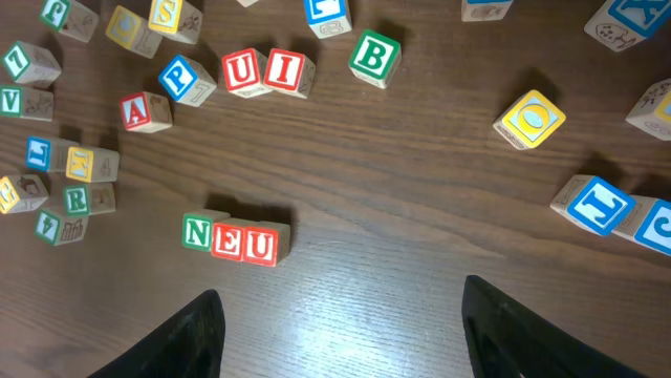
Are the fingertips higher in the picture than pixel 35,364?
yes
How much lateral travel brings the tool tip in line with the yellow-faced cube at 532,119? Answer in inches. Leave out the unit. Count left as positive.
-5.3
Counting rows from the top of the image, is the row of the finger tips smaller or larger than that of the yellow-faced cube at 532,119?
larger
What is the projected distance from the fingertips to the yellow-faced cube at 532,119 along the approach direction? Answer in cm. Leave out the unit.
15.7
